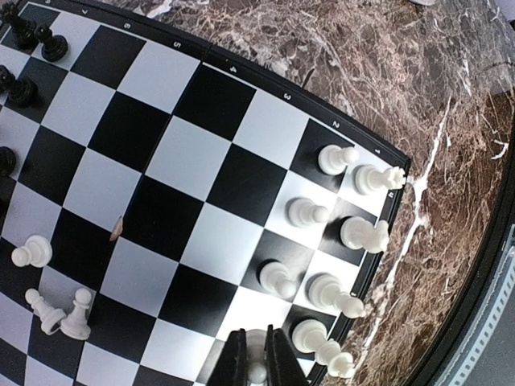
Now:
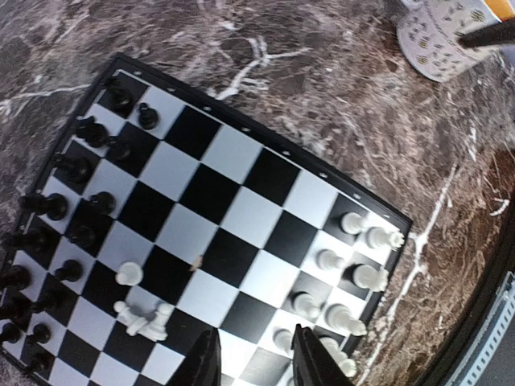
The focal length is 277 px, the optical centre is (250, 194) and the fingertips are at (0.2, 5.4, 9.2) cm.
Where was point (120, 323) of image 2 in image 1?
[38, 318]
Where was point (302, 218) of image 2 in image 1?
[261, 155]
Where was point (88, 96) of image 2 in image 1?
out of view
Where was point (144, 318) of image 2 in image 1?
[61, 310]
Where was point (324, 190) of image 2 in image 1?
[290, 116]
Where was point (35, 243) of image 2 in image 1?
out of view
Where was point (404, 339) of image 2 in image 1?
[407, 310]
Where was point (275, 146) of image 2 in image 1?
[218, 62]
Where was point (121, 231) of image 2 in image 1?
[24, 195]
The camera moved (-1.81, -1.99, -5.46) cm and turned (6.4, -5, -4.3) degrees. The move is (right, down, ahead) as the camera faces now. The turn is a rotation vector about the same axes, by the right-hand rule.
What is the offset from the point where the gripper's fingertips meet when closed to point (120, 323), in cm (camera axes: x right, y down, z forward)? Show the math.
Match in image 1: (38, 318)
Lens distortion: too large to triangulate
Depth ≈ 16.4 cm
Right of the camera ≈ -9.1 cm
Down from the camera ≈ 9.0 cm
Offset = (right, down, depth) - fingertips = (-9.1, 9.0, 16.4) - (0.2, 5.4, 9.2) = (-9.3, 3.6, 7.2) cm
Would the fingertips close on that exact spot? no
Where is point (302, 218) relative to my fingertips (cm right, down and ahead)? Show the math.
Match in image 1: (261, 155)
Lens distortion: small
Without the rotation = (261, 155) rotated by (-6.4, 5, 4.3) degrees = (287, 188)
Parallax in y = 188 - 218 = -30 px
Pixels from centre = 188 - 194 = -6 px
Depth = (focal length × move down - pixels from centre × move ahead) / parallax = (277 × (-1.99) - (-6) × (-5.46)) / (-30) = (-551.23 - 32.76) / (-30) = -583.99 / (-30) = 19.5 cm
Right of the camera = (x - centre x) × depth / focal length = (302 - 250) × 19.5 / 277 = 3.7 cm
Down from the camera = (y - centre y) × depth / focal length = (218 - 194) × 19.5 / 277 = 1.7 cm
Offset = (right, down, depth) - fingertips = (3.7, 1.7, 19.5) - (0.2, 5.4, 9.2) = (3.5, -3.7, 10.3) cm
Would the fingertips close on that exact spot? no
